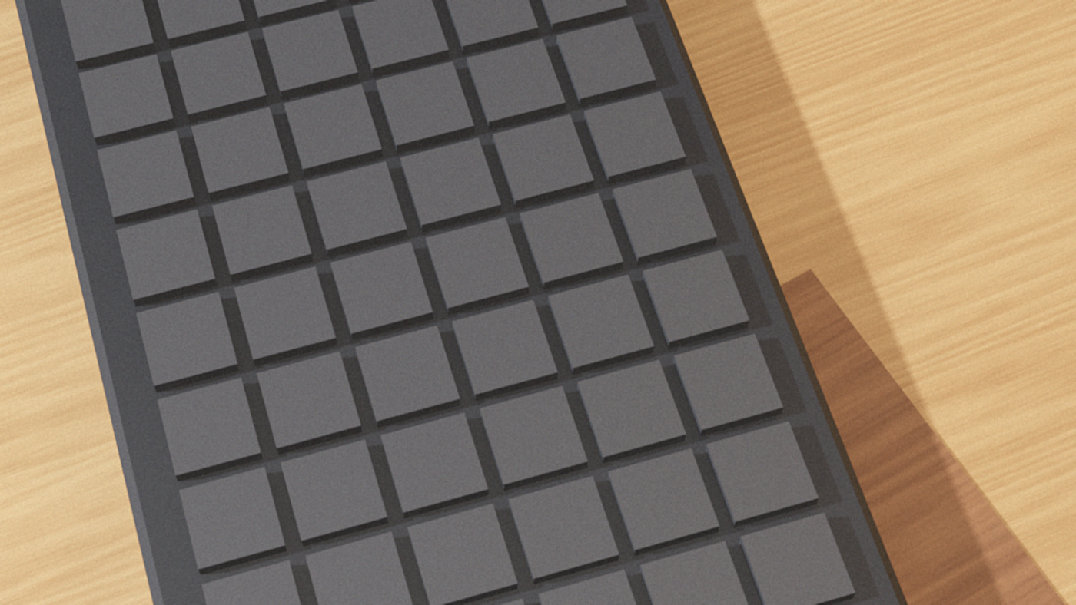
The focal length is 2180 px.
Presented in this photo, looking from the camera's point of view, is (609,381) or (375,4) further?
(375,4)

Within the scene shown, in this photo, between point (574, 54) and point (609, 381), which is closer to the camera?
point (609, 381)

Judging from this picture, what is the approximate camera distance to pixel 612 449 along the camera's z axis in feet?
1.314

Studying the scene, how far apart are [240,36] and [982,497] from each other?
17.4 centimetres

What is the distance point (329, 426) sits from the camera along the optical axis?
0.403 m

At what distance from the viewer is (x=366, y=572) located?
15.34 inches

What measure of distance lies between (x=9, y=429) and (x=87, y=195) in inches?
1.90

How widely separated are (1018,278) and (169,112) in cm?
17.3

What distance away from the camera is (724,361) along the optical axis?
1.342 feet

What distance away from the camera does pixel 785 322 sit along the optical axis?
416mm

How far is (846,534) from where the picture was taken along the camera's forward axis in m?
0.396

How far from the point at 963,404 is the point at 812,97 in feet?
0.248

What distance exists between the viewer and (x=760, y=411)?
1.326ft

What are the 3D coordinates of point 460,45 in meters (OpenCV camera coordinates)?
(-0.016, -0.053, 0.445)

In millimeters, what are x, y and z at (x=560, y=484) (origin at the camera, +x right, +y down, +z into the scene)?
(4, 33, 397)

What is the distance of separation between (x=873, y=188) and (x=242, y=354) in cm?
13.3

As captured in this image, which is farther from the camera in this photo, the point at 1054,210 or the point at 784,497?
the point at 1054,210

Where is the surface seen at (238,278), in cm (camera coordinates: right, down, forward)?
(-5.8, -0.5, 42.0)

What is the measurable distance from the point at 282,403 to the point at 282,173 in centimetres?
5.0

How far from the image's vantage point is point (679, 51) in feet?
1.461

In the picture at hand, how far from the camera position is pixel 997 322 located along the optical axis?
1.418 feet
